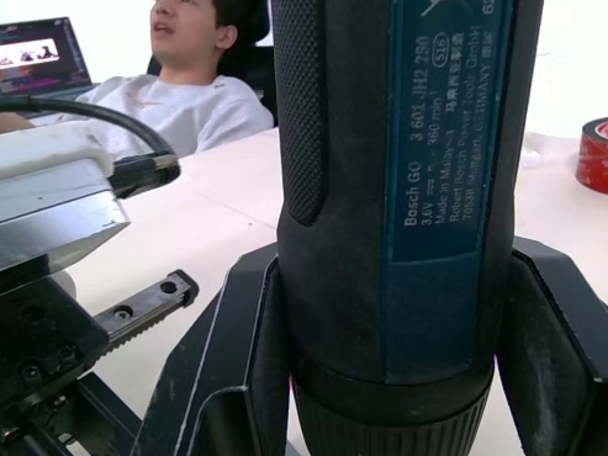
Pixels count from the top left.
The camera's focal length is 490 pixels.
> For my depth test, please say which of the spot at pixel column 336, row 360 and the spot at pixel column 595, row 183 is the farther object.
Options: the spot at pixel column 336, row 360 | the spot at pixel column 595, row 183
the spot at pixel column 595, row 183
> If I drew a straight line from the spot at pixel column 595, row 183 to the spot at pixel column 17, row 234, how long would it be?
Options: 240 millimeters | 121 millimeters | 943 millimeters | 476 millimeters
476 millimeters
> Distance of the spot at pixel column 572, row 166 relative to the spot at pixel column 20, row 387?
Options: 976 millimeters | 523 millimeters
523 millimeters
